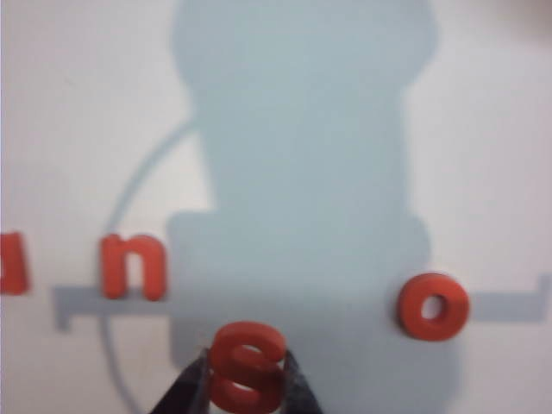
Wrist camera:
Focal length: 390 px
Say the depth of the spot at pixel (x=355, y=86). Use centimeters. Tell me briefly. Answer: It's 13 cm away.
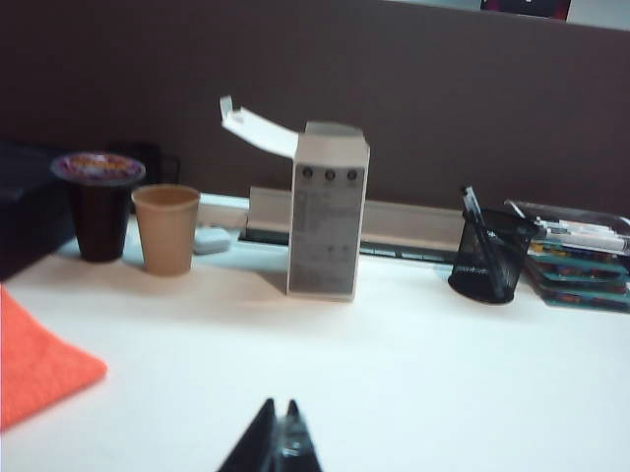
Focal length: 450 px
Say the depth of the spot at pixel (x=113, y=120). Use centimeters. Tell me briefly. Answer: It's 70 cm away.
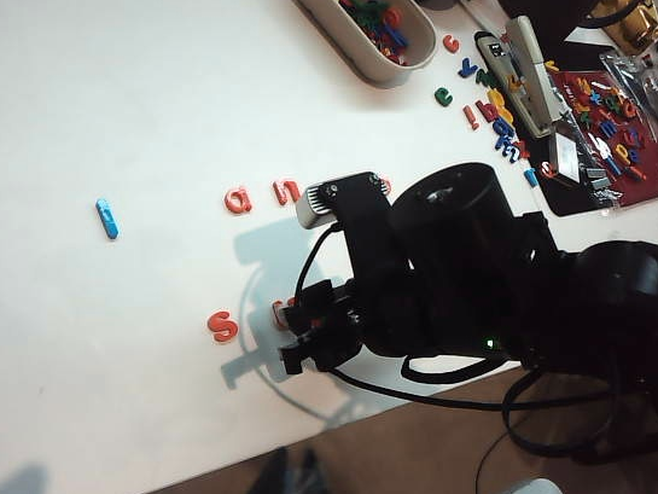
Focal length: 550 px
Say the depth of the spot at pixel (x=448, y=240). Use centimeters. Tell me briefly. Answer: It's 27 cm away.
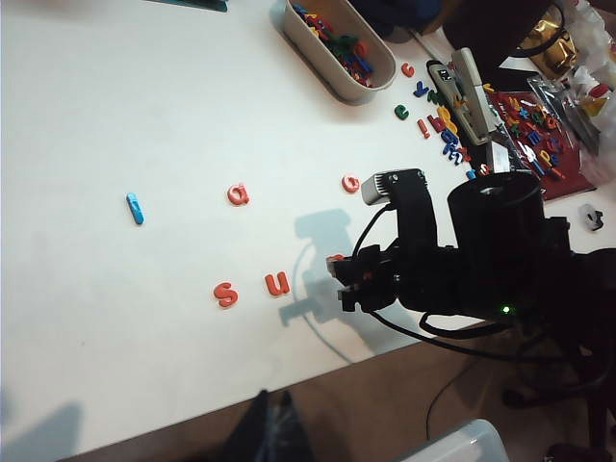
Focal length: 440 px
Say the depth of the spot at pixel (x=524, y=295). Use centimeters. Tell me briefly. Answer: It's 31 cm away.
